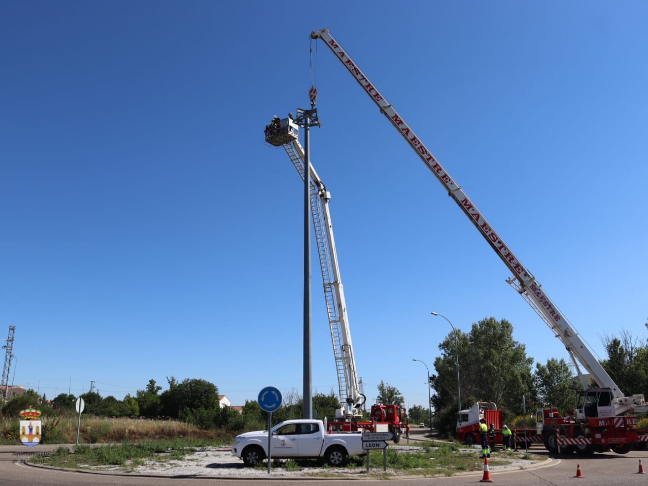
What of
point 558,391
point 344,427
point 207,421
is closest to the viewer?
point 344,427

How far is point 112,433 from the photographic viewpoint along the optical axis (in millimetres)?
31878

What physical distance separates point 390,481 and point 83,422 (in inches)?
1109

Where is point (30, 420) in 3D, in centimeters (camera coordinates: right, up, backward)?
(-1249, -755, -2139)

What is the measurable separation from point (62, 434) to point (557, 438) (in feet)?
94.7

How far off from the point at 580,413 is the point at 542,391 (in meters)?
39.1

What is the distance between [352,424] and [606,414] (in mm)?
12166

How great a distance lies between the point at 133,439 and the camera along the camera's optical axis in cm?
3081

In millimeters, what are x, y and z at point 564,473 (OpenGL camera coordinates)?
(7899, -7538, -15935)

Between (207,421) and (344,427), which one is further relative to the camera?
(207,421)

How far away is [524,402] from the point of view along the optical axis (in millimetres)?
21009

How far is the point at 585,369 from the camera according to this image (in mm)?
24363

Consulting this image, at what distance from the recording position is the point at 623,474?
14850 mm

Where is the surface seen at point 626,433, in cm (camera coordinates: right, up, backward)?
(1426, -896, -2280)

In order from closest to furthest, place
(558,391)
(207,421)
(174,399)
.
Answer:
(207,421) < (558,391) < (174,399)

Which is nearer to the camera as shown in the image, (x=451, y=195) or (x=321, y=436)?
(x=321, y=436)

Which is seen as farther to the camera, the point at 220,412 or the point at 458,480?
the point at 220,412

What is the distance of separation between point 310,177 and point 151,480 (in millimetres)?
18536

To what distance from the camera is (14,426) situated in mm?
30692

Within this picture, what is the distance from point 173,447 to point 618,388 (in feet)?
68.1

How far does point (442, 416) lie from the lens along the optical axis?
47.8 metres

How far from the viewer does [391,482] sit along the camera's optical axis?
518 inches

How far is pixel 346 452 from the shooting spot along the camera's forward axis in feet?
51.2
